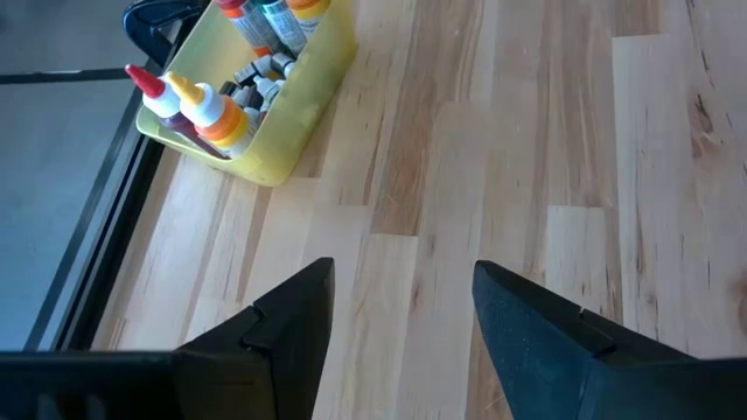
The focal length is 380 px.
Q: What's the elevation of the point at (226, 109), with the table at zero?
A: about 3.2 inches
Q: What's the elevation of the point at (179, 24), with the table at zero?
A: about 0.7 inches
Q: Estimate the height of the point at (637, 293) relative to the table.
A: about 0.0 inches
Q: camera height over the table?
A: about 10.6 inches
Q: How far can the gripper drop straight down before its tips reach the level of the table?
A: about 6.4 inches
